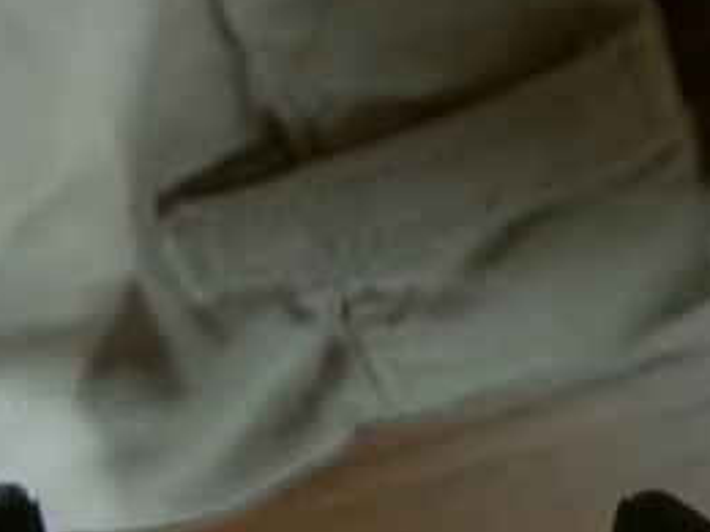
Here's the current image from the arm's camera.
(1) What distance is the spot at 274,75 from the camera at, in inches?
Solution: 3.5 in
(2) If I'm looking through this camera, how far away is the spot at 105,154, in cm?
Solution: 10.2 cm
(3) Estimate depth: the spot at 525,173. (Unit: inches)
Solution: 3.3 in
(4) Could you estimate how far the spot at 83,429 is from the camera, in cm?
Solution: 11.7 cm
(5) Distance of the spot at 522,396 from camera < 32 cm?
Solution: Yes
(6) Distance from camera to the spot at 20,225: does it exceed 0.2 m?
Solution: No
